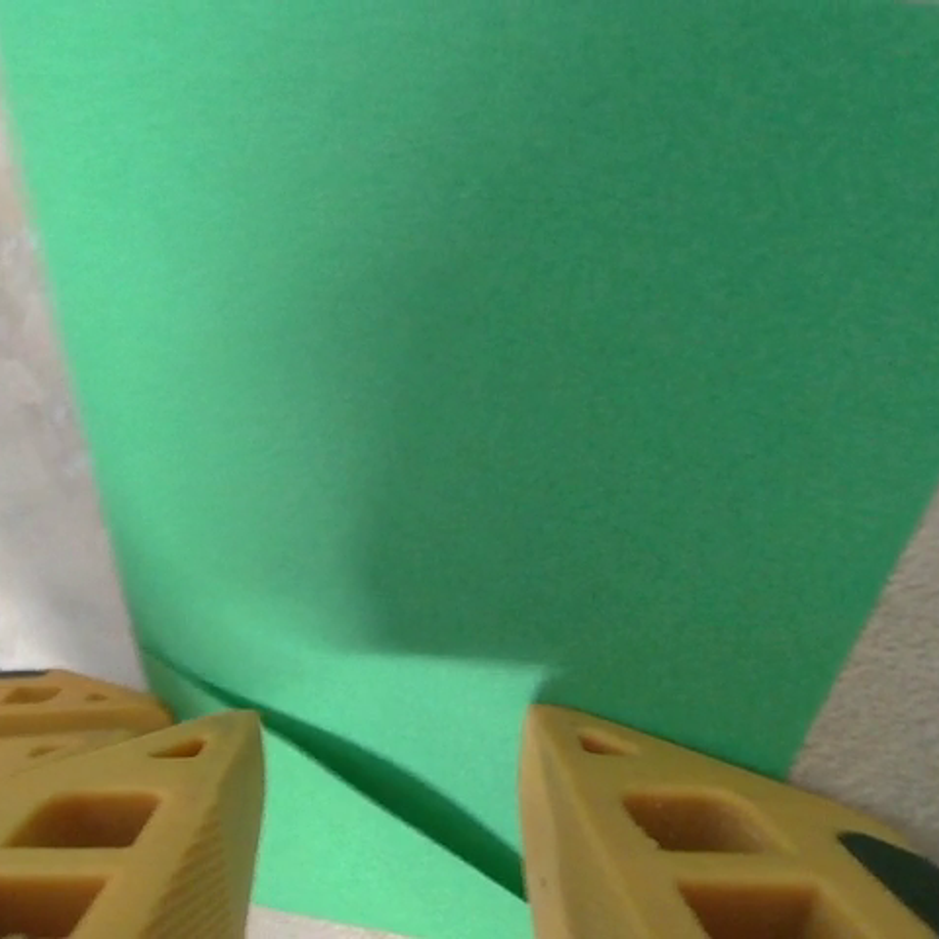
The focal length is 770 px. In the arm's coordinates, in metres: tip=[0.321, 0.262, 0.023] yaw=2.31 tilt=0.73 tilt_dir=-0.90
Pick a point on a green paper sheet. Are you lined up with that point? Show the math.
Green paper sheet: pixel (535, 351)
Going straight down, the gripper lands at: (448, 699)
Gap right in the picture ≈ 0.009 m
Gap up in the picture ≈ 0.049 m
Picture right, in the arm's axes = (cos(yaw), sin(yaw)) = (cos(2.31), sin(2.31)) = (-0.674, 0.739)
Picture up, in the arm's axes = (-sin(yaw), cos(yaw)) = (-0.739, -0.674)
Move = gap right · picture right + gap up · picture up = 0.009 · (-0.674, 0.739) + 0.049 · (-0.739, -0.674) = (-0.042, -0.026) m
New position = tip + move = (0.321, 0.262) + (-0.042, -0.026) = (0.279, 0.236) m
Distance to move = √((-0.042)² + (-0.026)²) = 0.049 m
Lined up (within 0.02 m)? 0.049 ≥ 0.02, so no
